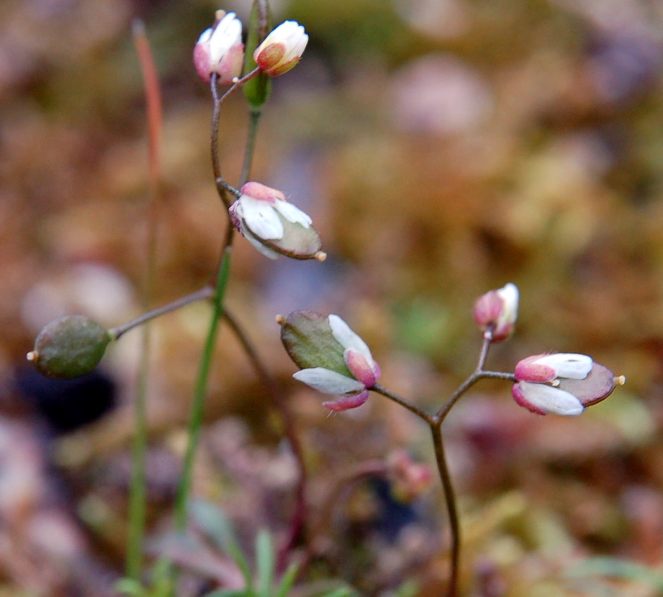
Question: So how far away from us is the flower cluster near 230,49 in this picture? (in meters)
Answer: 0.060 meters

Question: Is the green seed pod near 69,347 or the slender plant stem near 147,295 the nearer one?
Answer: The green seed pod

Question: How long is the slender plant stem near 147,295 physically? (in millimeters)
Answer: 37 millimeters

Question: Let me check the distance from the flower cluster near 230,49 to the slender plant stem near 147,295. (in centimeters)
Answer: 2.3 centimeters

